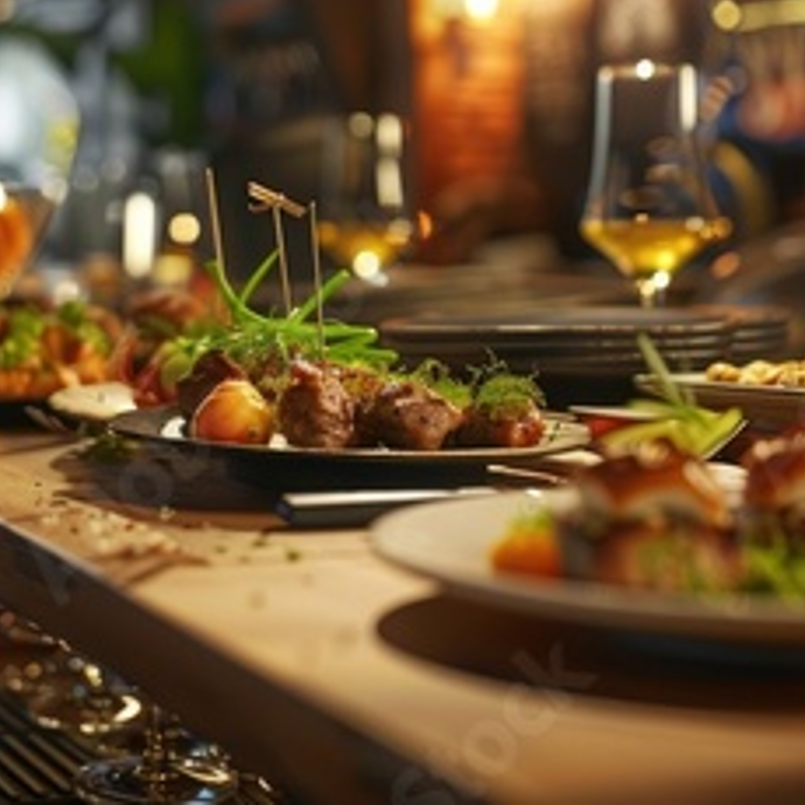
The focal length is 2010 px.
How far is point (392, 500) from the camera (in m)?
1.106
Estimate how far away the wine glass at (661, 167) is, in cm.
205.3
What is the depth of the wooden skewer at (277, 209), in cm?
140.7
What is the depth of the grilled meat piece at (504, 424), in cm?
123.6
